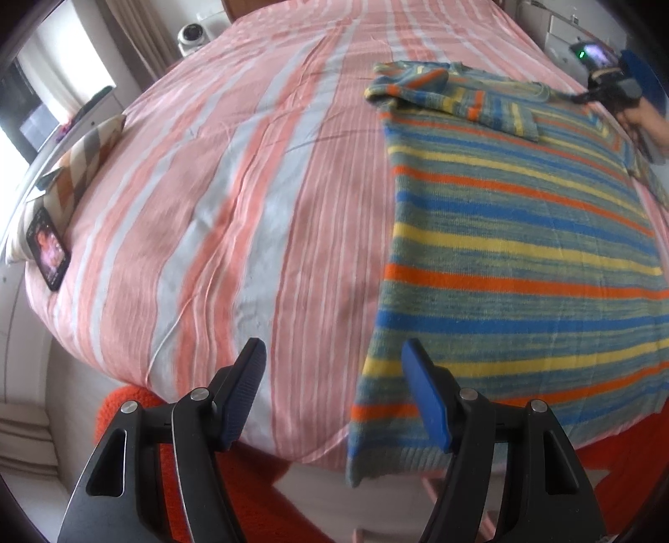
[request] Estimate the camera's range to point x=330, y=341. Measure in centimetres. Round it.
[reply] Somewhere near 15 centimetres.
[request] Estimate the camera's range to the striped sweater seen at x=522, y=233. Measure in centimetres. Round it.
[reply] Maybe 15 centimetres.
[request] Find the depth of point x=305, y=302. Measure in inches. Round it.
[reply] The depth is 6 inches.
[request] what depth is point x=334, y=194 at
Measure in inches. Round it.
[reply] 7 inches from the camera.
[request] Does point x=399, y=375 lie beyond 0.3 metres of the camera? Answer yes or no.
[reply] No
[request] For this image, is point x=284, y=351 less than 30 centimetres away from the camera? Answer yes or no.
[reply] Yes
